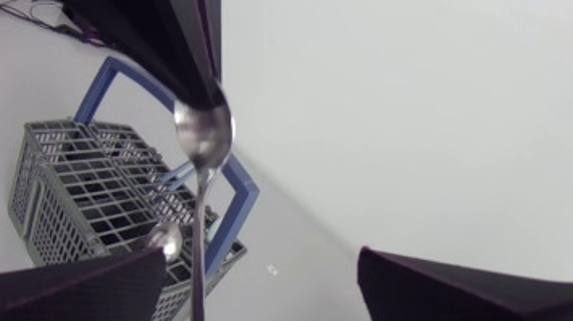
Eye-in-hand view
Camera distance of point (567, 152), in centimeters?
Maybe 59.5 cm.
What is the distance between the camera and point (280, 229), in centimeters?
About 69.6 cm from the camera.
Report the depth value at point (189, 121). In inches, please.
5.5 in from the camera.
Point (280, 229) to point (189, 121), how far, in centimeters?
approx 57.5 cm
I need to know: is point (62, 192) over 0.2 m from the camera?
Yes
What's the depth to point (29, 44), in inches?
Somewhere near 26.8 in.
